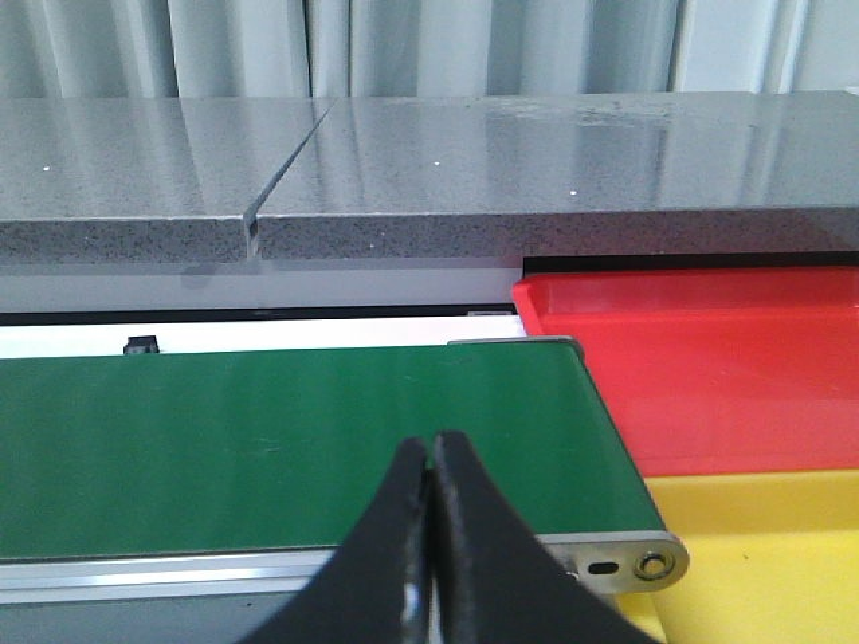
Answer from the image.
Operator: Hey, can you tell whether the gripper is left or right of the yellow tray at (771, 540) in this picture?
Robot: Left.
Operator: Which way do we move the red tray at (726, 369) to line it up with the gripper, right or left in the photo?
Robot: Left.
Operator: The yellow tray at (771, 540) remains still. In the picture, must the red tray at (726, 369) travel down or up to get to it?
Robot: Down.
